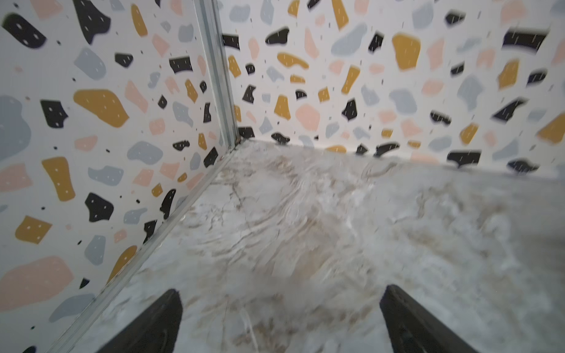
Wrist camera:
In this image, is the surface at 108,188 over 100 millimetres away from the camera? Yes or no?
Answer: yes
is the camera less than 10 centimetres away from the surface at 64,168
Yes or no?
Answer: no
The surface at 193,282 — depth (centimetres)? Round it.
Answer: ~25 centimetres
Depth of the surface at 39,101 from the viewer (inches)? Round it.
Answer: ~9 inches
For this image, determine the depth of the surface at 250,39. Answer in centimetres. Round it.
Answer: ~43 centimetres
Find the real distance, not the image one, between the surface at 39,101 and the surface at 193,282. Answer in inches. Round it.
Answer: ~10 inches
